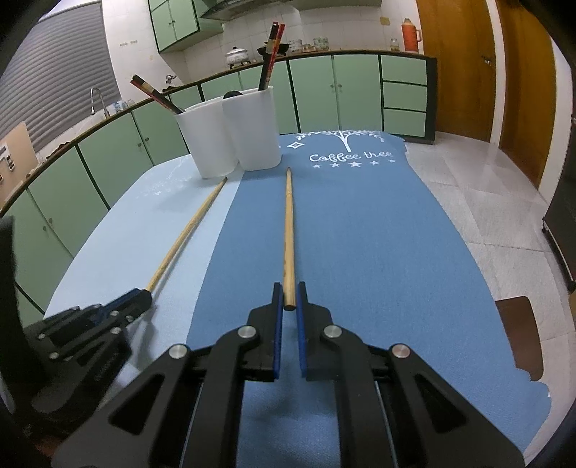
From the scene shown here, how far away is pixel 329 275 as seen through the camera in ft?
0.563

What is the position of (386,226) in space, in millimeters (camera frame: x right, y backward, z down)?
(94, -200, -8)

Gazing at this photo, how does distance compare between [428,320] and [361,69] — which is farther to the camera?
[361,69]

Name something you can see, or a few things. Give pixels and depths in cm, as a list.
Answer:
- darker blue mat [360,234]: 19.9 cm

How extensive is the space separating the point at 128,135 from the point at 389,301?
1.746 m

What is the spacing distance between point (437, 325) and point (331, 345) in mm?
102

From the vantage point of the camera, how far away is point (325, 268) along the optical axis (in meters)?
0.177

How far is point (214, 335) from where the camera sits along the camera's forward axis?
0.146 metres

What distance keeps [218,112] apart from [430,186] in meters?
1.240

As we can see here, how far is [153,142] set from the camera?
1378 millimetres

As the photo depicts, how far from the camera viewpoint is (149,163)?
137.8 cm

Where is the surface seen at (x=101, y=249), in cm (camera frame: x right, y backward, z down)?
(-30.3, -26.1, 2.3)

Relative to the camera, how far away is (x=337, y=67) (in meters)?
1.320

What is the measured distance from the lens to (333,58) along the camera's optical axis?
1.276 metres

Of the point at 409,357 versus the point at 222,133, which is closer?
the point at 409,357

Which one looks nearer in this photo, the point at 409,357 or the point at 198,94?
the point at 409,357

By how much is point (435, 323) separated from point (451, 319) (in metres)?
0.014

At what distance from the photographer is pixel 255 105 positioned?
25.8cm
